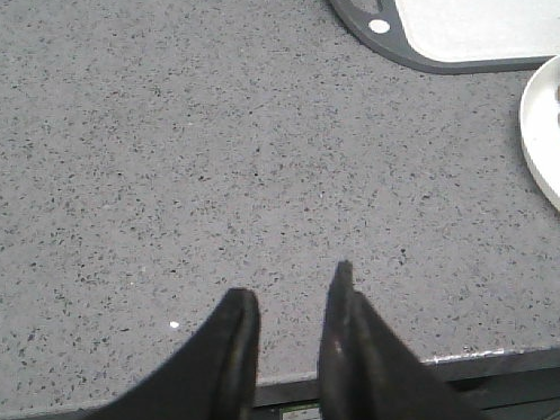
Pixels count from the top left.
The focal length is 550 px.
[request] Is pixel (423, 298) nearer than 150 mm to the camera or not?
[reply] No.
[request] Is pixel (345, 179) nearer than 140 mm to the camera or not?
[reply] No.
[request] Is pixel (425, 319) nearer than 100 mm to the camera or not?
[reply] No.
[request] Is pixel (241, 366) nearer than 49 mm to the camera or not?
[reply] No.
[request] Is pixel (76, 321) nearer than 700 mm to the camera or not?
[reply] Yes.
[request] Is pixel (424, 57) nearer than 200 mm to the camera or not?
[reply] No.
